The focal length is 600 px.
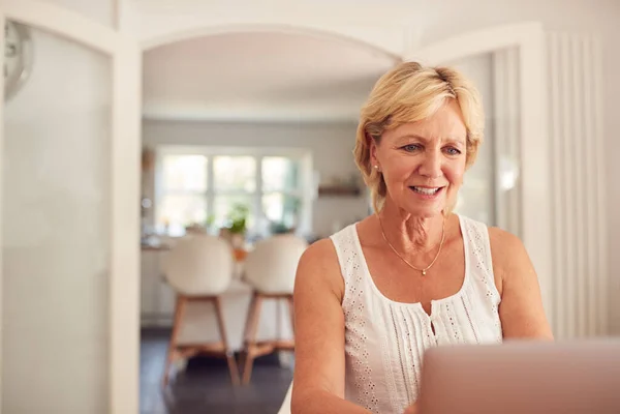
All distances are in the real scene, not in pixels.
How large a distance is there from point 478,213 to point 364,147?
203 centimetres

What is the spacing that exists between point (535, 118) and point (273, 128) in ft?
20.7

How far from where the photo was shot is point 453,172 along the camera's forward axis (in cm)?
123

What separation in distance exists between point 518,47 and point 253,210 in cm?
632

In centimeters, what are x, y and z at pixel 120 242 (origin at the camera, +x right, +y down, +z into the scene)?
(-94, 18, 297)

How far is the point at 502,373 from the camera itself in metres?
0.51

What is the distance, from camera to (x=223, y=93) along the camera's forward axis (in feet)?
24.0

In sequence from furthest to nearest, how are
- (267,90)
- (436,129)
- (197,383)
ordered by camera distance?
(267,90) > (197,383) > (436,129)

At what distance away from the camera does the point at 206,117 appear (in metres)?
8.69

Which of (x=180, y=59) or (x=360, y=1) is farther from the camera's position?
(x=180, y=59)

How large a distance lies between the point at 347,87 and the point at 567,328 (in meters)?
4.46

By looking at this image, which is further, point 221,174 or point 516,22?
point 221,174

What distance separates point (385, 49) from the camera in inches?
129

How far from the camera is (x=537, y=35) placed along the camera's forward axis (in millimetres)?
3070

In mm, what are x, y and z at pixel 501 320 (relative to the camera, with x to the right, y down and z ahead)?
(409, 241, 1274)

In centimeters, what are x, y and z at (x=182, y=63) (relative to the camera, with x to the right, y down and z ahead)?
(-128, -143, 598)

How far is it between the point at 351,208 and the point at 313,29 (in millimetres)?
6228

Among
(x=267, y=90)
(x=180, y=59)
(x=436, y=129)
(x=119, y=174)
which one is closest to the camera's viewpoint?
(x=436, y=129)

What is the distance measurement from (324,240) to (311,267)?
0.10 m

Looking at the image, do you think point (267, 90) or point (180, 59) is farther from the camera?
point (267, 90)

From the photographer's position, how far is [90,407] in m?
3.02

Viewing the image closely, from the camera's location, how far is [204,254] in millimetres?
4312

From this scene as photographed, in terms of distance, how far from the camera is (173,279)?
4305 mm
